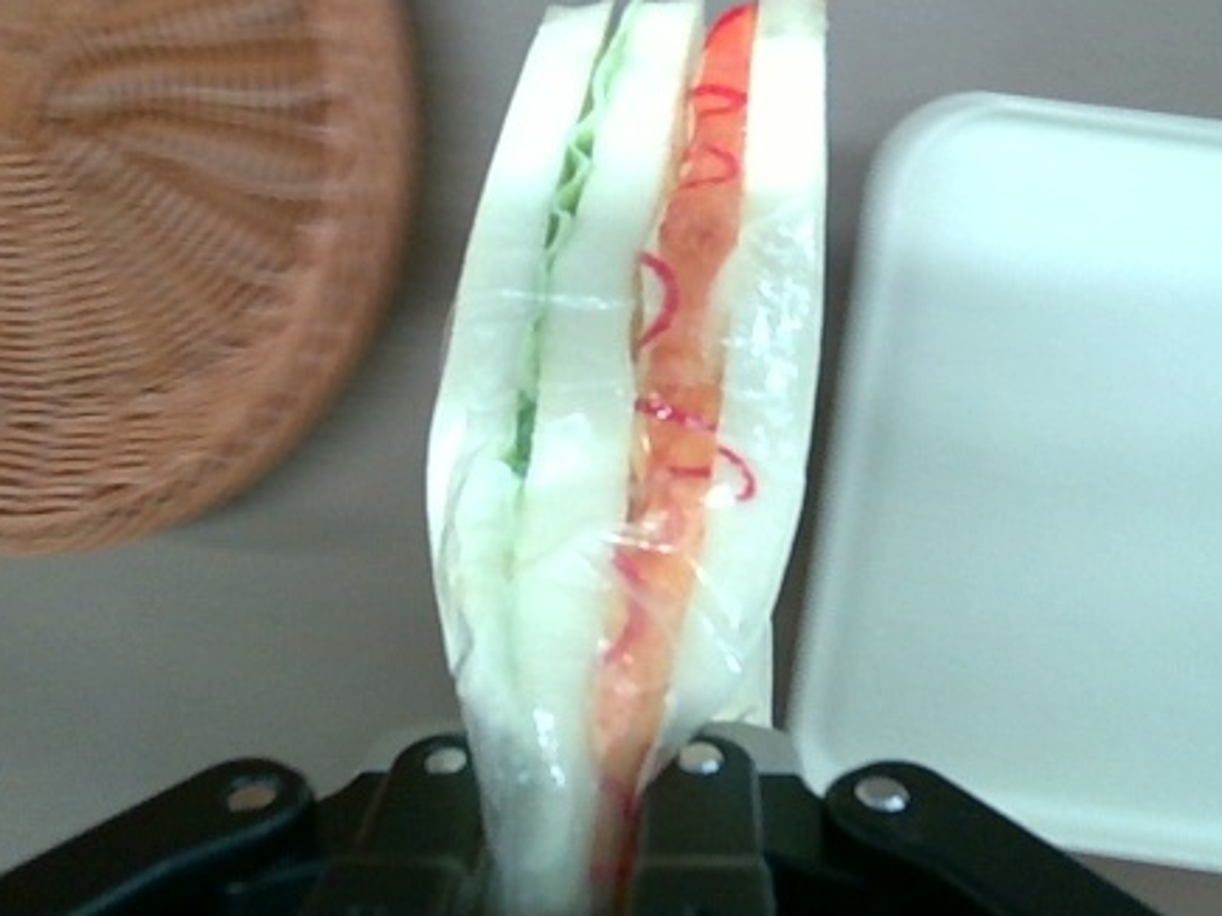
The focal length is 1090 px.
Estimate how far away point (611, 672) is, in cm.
12.1
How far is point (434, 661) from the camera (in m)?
0.413
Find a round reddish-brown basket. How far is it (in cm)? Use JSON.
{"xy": [96, 71], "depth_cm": 35.0}
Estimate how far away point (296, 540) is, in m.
0.403
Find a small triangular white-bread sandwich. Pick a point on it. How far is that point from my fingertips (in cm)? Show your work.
Where the fingertips would meet: at (606, 673), depth ~ 16.3 cm
Small triangular white-bread sandwich: at (619, 428), depth ~ 13.6 cm
Forward = object depth - fingertip depth = 13.6 - 16.3 = -2.7 cm
Right of the fingertips ~ 0.4 cm
Down from the fingertips ~ -3.9 cm
Distance = sqrt(forward**2 + right**2 + down**2) = sqrt((-2.7)**2 + 0.4**2 + (-3.9)**2) = 4.8 cm
